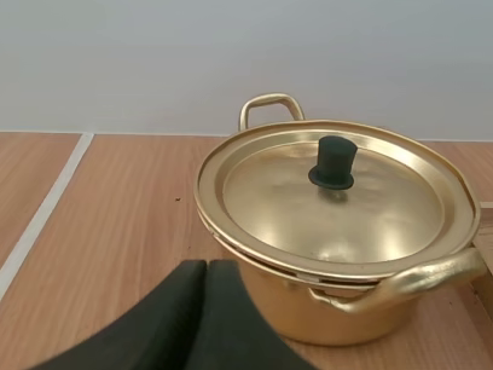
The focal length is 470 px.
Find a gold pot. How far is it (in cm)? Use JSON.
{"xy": [346, 219], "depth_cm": 25.8}
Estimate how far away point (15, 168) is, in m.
0.429
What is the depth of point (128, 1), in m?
0.423
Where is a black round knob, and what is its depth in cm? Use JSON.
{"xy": [330, 173], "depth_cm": 27.6}
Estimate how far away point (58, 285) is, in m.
0.307
